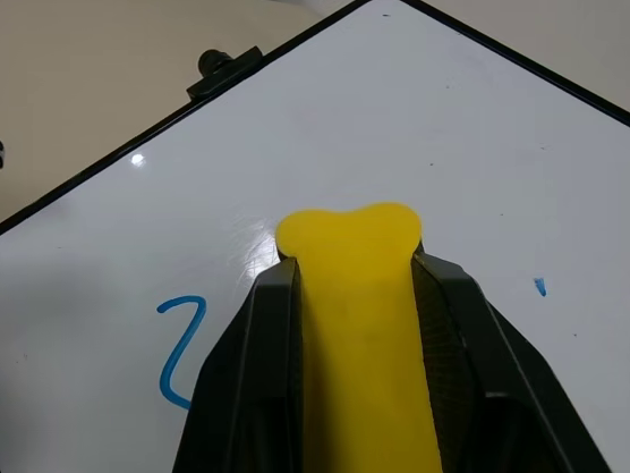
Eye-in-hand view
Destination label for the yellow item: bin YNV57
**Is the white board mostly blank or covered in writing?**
It is mostly blank, with only a few marks on it.

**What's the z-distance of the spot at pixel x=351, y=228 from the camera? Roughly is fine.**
Approximately 10 centimetres.

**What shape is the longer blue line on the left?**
A curved hook, like a 2

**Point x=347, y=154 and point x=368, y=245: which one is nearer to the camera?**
Point x=368, y=245.

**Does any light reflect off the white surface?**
Yes, there are bright spots of glare on it.

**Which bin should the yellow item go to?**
Bin YNV57

